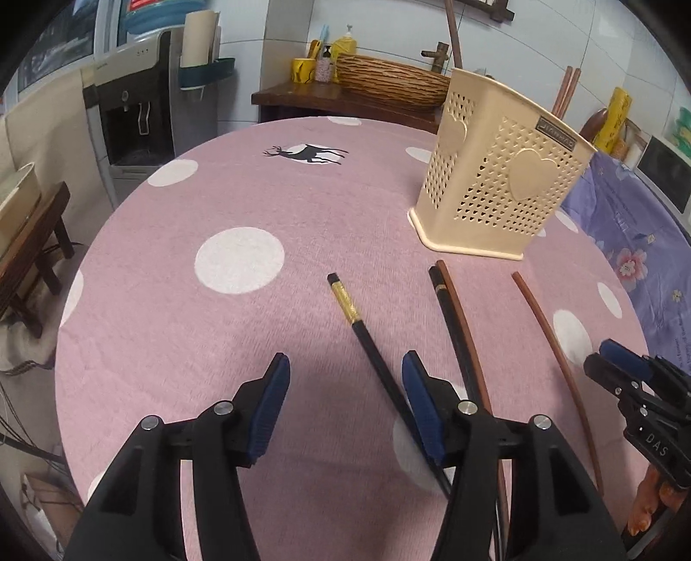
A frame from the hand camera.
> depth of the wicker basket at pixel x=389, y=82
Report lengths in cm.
Approximately 55.2 cm.
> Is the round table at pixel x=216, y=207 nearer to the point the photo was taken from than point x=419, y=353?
Nope.
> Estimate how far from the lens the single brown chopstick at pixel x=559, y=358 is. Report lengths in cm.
Approximately 17.4 cm.
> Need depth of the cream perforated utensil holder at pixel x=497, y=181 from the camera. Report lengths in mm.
Approximately 170 mm.
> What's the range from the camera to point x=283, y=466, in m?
Approximately 0.109 m.
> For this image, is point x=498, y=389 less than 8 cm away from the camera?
Nope.
